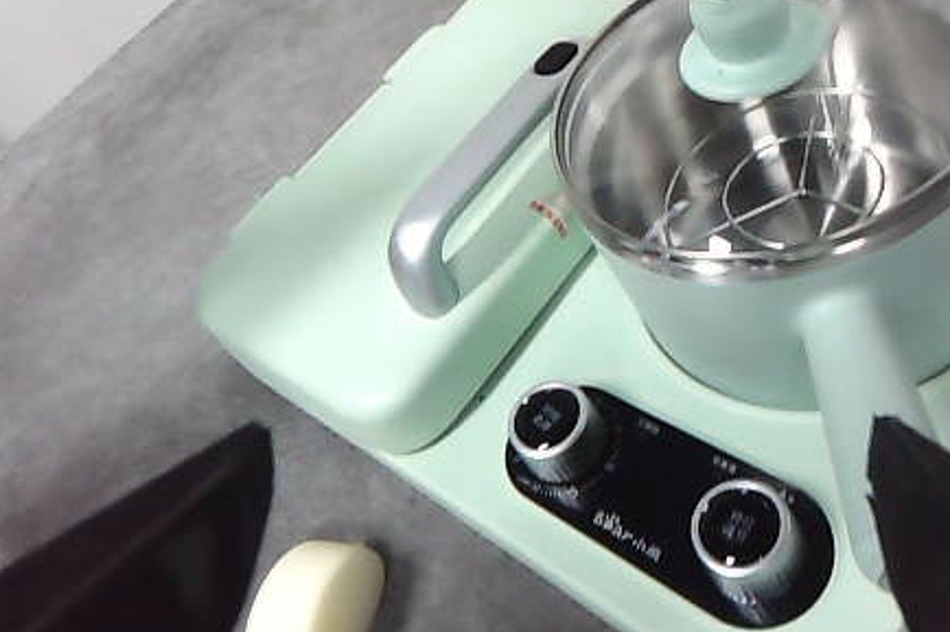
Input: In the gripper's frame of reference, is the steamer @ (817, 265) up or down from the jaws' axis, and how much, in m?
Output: Down 0.045 m
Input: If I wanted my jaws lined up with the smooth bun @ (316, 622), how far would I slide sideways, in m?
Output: Left 0.101 m
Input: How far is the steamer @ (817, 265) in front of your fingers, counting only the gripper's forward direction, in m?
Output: 0.158 m
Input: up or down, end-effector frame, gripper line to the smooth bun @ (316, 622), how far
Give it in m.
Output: Down 0.222 m
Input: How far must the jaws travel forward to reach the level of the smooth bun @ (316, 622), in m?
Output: 0.206 m
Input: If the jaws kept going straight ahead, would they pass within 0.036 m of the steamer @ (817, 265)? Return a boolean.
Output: False
